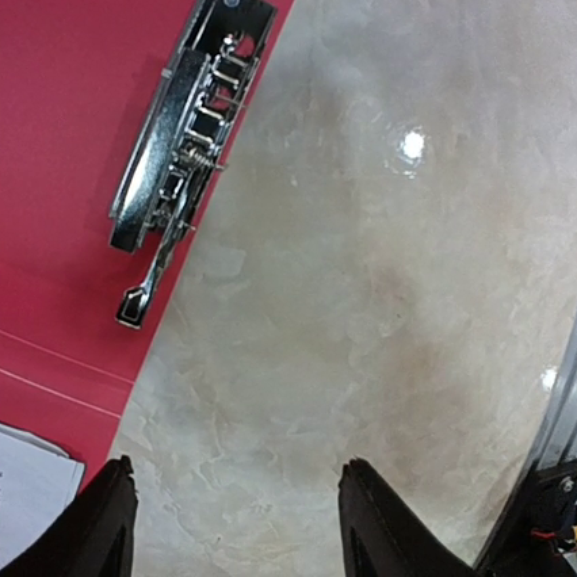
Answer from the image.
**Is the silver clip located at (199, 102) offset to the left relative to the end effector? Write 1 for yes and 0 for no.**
1

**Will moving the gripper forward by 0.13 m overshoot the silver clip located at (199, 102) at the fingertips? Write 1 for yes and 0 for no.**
1

